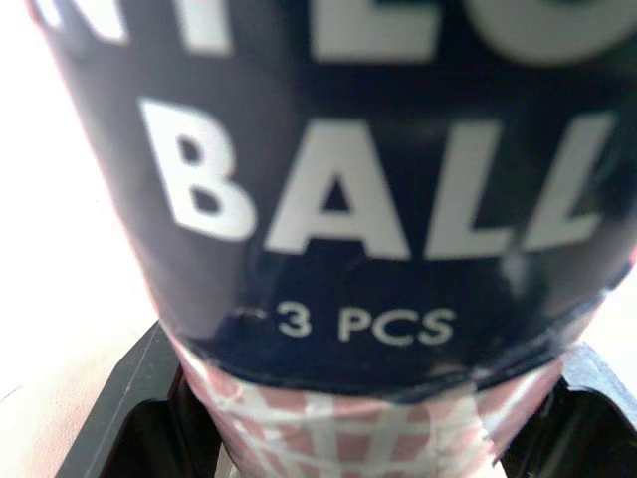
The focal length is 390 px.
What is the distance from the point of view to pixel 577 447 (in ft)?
0.199

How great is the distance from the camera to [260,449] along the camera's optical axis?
0.061m

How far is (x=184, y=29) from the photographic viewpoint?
3.6cm

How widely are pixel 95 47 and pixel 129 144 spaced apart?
0.034 feet

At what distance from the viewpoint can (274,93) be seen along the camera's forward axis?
0.125 ft

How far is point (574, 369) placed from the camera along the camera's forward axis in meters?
0.061

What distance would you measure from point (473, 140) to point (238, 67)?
24mm

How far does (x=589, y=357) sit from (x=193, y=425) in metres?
0.066

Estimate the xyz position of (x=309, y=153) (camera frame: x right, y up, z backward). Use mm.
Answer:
(-1, 9, -41)

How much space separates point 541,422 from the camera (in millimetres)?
62

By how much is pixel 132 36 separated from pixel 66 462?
0.055 meters

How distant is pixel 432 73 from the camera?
0.117 ft

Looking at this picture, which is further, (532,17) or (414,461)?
(414,461)

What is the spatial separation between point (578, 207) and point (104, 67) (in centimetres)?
5.5

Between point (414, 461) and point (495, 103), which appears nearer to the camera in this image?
point (495, 103)

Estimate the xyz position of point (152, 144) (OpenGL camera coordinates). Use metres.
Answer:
(-0.019, 0.011, -0.044)

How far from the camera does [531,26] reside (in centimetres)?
3.4

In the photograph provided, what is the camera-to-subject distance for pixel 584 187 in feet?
0.141

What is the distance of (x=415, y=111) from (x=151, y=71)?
0.027m

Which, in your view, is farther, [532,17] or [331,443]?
[331,443]

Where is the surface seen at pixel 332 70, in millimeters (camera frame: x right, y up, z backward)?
(1, 16, -36)
